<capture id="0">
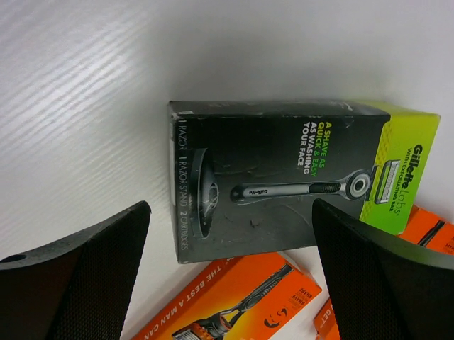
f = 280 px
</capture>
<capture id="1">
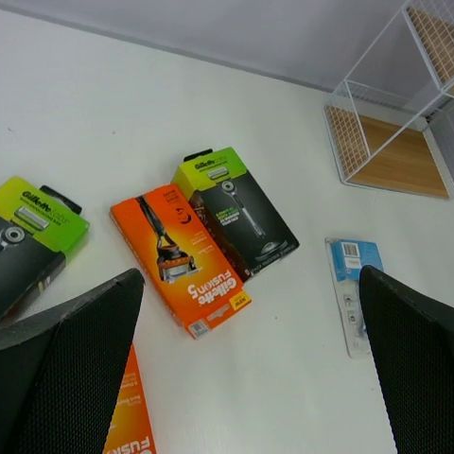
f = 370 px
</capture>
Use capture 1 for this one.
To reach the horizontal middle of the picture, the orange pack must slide right.
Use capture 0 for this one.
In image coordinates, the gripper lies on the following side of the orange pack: left.
